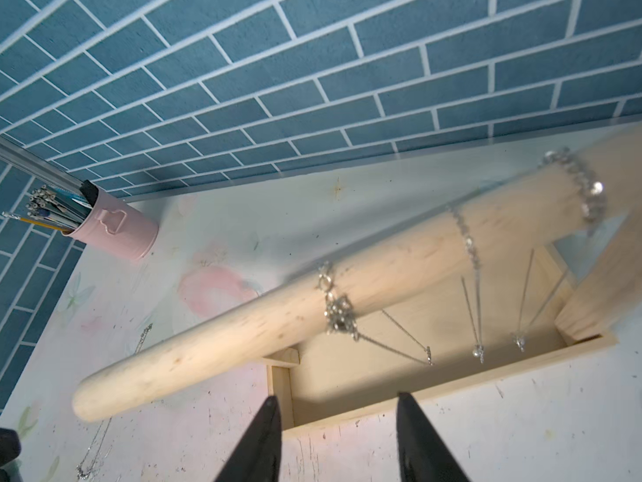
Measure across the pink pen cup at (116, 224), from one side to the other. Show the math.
True span ~ 8.8 cm
Edges: (103, 250), (127, 205)
Span in the image = sqrt((127 - 103)**2 + (250 - 205)**2) = 51 px
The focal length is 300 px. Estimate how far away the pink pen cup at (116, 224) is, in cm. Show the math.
Depth = focal length * true span / span in the image = 300 * 8.8 / 51 = 51.8 cm
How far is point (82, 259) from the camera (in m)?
0.676
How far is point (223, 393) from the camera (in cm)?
38.6
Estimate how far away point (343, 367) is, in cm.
33.1
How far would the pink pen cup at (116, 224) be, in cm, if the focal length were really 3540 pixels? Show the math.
Depth = focal length * true span / span in the image = 3540 * 8.8 / 51 = 610.8 cm
